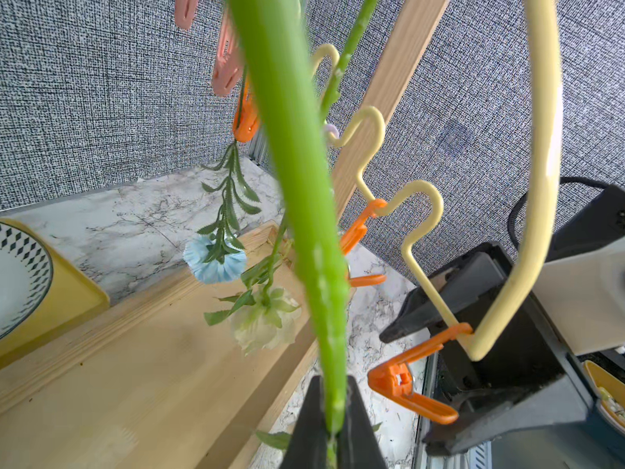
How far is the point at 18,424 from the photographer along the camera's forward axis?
26.5cm

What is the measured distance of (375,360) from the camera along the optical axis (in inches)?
19.46

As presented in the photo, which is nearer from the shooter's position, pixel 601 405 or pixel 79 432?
pixel 79 432

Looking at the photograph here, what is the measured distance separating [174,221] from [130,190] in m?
0.11

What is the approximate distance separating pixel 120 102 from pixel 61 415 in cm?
45.7

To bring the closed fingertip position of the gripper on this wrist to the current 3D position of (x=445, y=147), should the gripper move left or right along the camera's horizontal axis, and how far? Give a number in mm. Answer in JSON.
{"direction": "right", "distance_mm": 324}

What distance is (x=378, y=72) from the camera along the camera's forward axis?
35.2 cm

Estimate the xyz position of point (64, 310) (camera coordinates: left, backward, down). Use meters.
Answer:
(0.313, -0.350, 0.091)

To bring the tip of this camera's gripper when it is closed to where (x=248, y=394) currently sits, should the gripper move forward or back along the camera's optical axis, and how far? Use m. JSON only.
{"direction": "forward", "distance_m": 0.271}

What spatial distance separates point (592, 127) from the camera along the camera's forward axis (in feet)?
1.61

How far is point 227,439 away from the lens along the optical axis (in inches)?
12.58

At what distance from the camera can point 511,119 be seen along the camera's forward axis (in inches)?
21.62

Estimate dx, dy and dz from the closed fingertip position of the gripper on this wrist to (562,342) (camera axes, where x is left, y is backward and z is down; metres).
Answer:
(-0.138, -0.046, 0.006)

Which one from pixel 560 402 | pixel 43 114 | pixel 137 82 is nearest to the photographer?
pixel 560 402

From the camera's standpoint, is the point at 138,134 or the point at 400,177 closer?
the point at 138,134

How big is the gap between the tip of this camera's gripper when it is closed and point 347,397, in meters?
0.02

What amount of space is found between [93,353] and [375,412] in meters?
0.41

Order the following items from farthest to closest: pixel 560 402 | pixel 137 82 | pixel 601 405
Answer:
pixel 601 405
pixel 137 82
pixel 560 402

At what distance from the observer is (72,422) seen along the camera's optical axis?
0.918ft

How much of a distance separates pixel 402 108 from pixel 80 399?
74.7 cm

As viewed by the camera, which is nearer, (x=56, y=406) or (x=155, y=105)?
(x=56, y=406)

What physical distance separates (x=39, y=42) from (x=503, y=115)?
0.80m

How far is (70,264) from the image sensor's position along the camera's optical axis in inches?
15.05

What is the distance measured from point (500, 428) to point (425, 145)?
63.7cm

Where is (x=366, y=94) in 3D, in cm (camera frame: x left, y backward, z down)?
(-7.8, -37.0, -18.5)

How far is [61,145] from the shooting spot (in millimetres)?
457

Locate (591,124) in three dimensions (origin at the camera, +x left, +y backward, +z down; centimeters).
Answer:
(-55.9, -49.1, -20.5)
